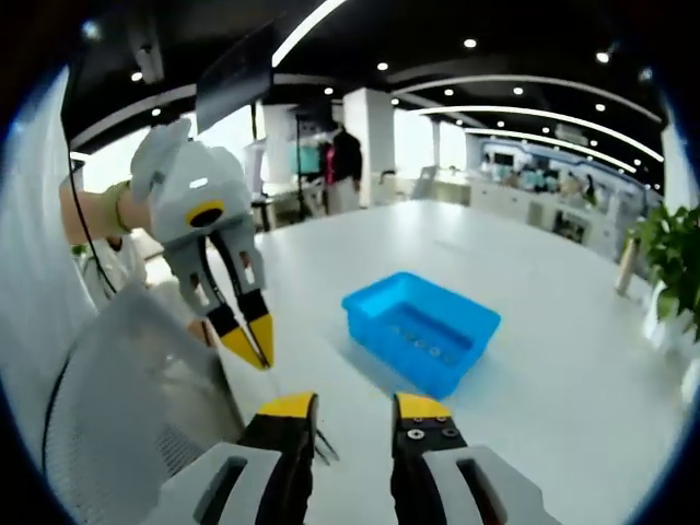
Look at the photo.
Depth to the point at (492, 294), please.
37.2 centimetres

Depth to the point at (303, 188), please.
218.7 centimetres

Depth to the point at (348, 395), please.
22.7 centimetres

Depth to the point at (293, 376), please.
25.0 centimetres

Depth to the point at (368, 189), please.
372.7 centimetres

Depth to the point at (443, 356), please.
26.2 centimetres

